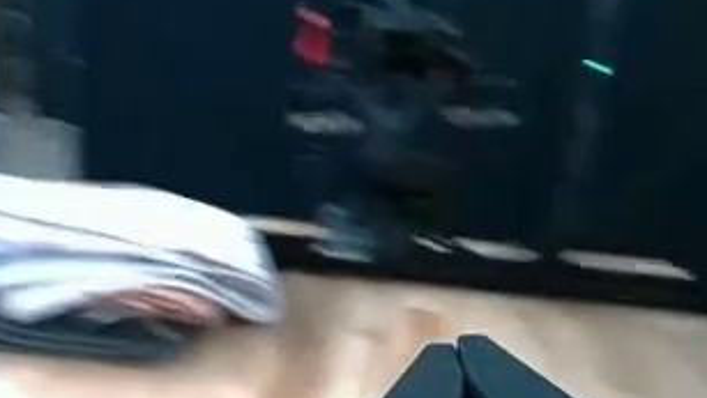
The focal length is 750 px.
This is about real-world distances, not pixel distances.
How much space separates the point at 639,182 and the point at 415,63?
1.260ft

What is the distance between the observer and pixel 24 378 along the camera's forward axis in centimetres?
52.3

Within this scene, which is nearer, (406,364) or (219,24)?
(406,364)

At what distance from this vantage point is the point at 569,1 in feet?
2.844

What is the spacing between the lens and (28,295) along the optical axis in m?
0.572

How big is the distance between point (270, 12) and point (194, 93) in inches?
5.94

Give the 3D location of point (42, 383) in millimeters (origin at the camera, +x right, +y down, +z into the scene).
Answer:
(-213, 127, 518)

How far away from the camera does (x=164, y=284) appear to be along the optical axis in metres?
0.588

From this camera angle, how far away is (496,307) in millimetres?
732

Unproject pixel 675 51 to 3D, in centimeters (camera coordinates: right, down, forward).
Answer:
(36.6, -16.7, 83.1)

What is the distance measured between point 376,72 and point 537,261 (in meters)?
0.309

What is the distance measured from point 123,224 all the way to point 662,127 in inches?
23.28

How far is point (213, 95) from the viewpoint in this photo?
39.99 inches

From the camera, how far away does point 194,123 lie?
3.374ft

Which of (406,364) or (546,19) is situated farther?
(546,19)

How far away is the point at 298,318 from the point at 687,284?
440mm

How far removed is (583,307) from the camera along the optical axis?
75.4cm

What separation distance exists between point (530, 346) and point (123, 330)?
34.3 cm

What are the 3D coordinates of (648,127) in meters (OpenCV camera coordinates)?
(0.340, -0.082, 0.844)

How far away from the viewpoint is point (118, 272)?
58.8cm
